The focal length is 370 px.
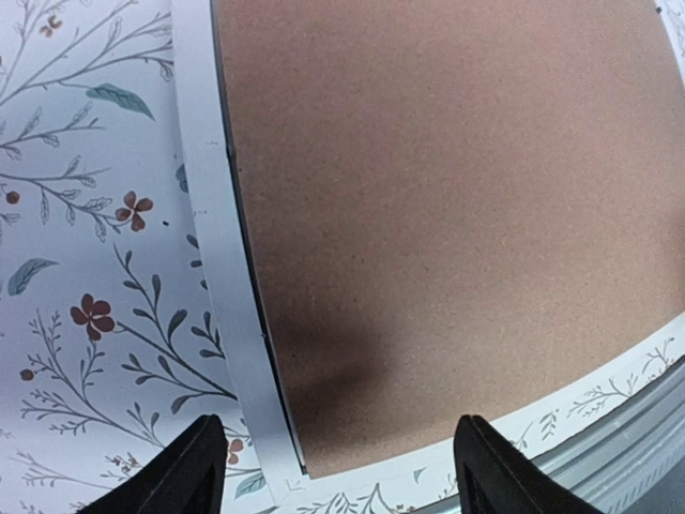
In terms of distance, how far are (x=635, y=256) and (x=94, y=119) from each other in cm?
26.2

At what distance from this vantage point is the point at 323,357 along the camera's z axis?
122mm

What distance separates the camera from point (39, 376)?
116 millimetres

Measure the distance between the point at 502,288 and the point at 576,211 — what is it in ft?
0.177

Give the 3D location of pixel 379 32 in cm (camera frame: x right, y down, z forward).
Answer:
(1.6, -8.5, 12.4)

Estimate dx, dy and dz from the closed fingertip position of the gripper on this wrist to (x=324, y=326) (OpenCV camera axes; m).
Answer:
(-0.005, -0.027, 0.028)

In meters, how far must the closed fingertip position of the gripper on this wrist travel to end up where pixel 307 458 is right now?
0.041

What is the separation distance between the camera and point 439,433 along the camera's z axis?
131mm

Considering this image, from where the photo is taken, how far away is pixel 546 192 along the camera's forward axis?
13.7 cm

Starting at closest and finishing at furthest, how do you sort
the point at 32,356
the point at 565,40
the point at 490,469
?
the point at 490,469 < the point at 32,356 < the point at 565,40

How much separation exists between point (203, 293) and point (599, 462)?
271mm

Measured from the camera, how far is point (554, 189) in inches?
5.42

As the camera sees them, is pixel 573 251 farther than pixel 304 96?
Yes

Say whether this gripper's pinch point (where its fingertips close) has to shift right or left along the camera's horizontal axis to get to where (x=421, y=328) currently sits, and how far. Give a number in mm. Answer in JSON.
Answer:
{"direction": "right", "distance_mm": 29}

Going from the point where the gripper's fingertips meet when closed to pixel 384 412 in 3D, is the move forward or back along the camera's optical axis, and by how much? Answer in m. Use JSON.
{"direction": "forward", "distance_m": 0.033}

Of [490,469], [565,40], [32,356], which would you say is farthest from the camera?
[565,40]

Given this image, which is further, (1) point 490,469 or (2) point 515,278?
(2) point 515,278

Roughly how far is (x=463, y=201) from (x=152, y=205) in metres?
0.116

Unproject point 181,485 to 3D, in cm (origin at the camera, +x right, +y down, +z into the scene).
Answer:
(-3.5, 5.2, 6.5)

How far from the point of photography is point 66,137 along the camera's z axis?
11.4 centimetres

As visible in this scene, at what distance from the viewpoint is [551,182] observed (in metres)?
0.137

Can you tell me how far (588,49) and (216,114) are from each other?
0.188 m

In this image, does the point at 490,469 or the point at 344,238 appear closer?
the point at 490,469

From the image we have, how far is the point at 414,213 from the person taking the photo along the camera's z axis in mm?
127

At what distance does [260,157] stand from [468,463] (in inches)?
4.43

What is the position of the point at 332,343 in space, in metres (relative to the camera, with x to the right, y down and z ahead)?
(-0.002, 0.031, 0.123)

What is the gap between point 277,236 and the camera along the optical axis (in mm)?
119
